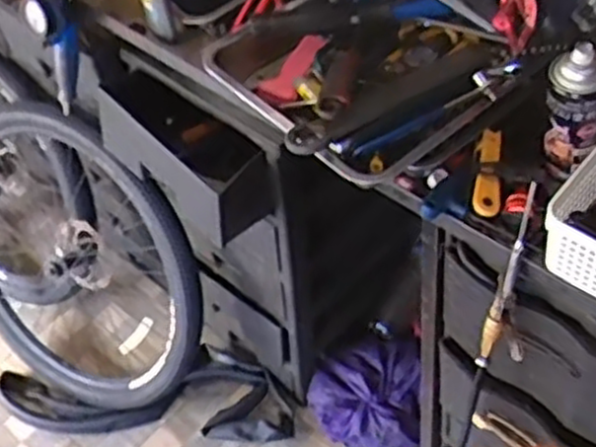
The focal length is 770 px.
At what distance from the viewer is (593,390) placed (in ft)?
2.812

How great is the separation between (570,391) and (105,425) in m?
1.094

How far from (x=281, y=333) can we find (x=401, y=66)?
736mm

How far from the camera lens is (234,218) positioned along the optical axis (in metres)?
1.322

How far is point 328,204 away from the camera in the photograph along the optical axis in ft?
4.816

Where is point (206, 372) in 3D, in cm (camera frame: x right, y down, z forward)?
(-19.5, 32.4, 174.4)

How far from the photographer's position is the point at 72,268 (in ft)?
5.375

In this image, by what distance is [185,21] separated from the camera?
3.661 feet

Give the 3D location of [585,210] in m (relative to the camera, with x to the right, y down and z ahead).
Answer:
(0.296, -0.013, 0.768)

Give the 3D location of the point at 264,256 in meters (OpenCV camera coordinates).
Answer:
(-0.054, 0.055, 1.350)

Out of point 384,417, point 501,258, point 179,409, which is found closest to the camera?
point 501,258

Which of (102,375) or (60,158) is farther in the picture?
(102,375)

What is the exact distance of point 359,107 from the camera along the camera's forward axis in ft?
2.719

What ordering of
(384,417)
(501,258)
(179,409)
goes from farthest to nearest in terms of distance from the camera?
(179,409) → (384,417) → (501,258)

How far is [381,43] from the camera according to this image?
91.8cm

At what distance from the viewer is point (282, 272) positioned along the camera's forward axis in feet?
4.362

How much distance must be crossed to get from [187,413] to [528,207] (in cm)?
111.6

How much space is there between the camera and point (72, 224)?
1.617 metres

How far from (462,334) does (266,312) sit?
571 millimetres

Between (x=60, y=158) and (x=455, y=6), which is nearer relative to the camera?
(x=455, y=6)

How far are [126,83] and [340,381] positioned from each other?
69.4 cm

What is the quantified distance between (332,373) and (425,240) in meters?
0.651
